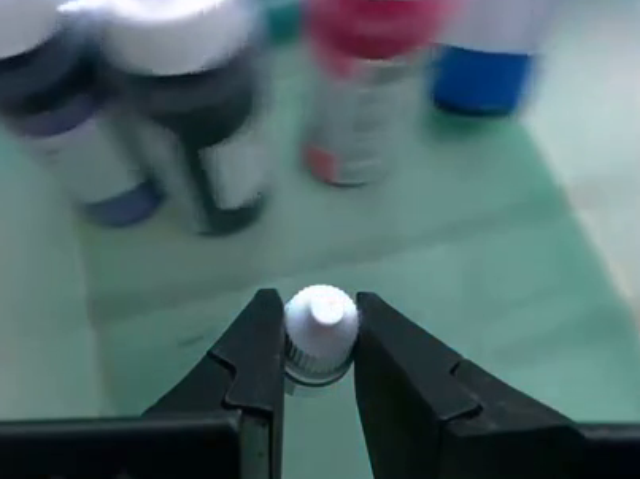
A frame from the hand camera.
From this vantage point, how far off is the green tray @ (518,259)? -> 17.8 cm.
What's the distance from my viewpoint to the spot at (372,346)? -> 8.5 cm.
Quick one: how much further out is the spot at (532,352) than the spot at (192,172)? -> 3.7 cm.
